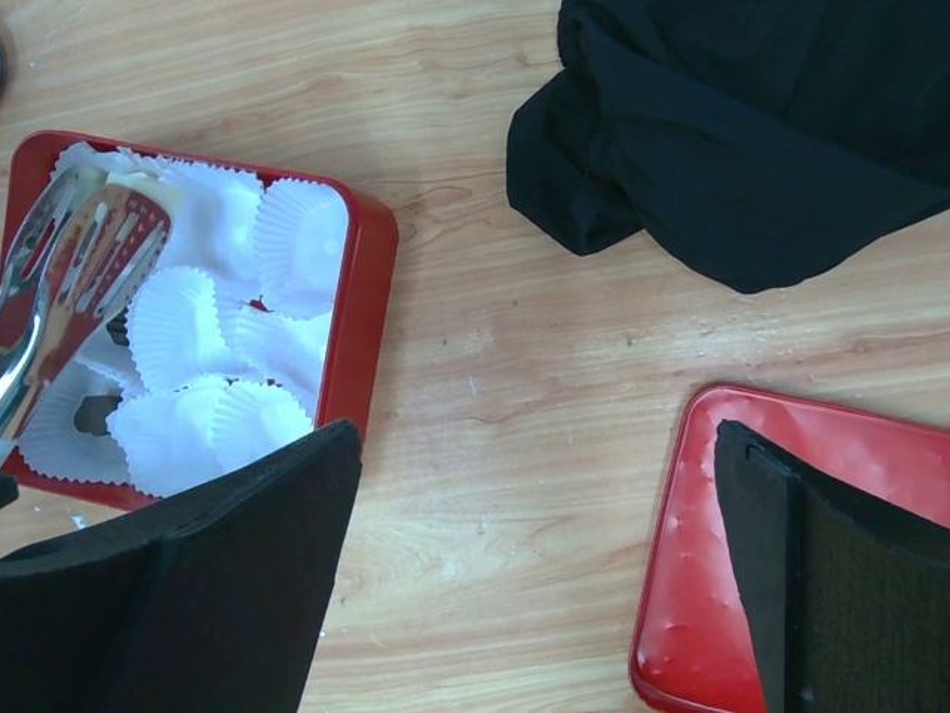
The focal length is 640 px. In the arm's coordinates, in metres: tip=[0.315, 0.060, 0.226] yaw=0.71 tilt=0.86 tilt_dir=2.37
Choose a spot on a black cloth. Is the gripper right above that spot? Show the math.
Black cloth: at (765, 129)
Going straight down, the gripper lands at: (590, 385)
Error right in the image ≈ 0.077 m
Error up in the image ≈ 0.112 m
Image right, in the arm's axes = (cos(yaw), sin(yaw)) = (cos(0.71), sin(0.71)) = (0.758, 0.652)
Image up, in the arm's axes = (-sin(yaw), cos(yaw)) = (-0.652, 0.758)
Move = error right · image right + error up · image up = 0.077 · (0.758, 0.652) + 0.112 · (-0.652, 0.758) = (-0.015, 0.135) m
New position = tip + move = (0.315, 0.060) + (-0.015, 0.135) = (0.300, 0.195) m
Distance to move = √((-0.015)² + 0.135²) = 0.136 m
Lined up (within 0.02 m)? 0.136 ≥ 0.02, so no
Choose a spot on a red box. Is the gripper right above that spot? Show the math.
Red box: at (364, 290)
Going straight down, the gripper lands at: (590, 385)
Error right in the image ≈ -0.114 m
Error up in the image ≈ 0.050 m
Image right, in the arm's axes = (cos(yaw), sin(yaw)) = (cos(0.71), sin(0.71)) = (0.758, 0.652)
Image up, in the arm's axes = (-sin(yaw), cos(yaw)) = (-0.652, 0.758)
Move = error right · image right + error up · image up = -0.114 · (0.758, 0.652) + 0.050 · (-0.652, 0.758) = (-0.119, -0.036) m
New position = tip + move = (0.315, 0.060) + (-0.119, -0.036) = (0.196, 0.024) m
Distance to move = √((-0.119)² + (-0.036)²) = 0.124 m
Lined up (within 0.02 m)? 0.124 ≥ 0.02, so no
